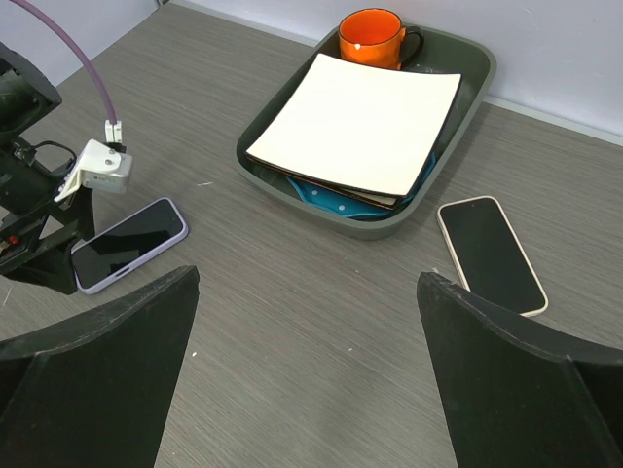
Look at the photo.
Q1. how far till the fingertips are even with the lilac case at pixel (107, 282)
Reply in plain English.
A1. Roughly 17.5 cm ahead of the tips.

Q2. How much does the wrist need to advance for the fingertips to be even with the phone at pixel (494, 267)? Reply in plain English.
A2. Something like 15.8 cm.

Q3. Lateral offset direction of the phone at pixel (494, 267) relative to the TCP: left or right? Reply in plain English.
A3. From what I can see, right.

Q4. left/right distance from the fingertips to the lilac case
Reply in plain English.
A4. Roughly 25.6 cm left for the lilac case.

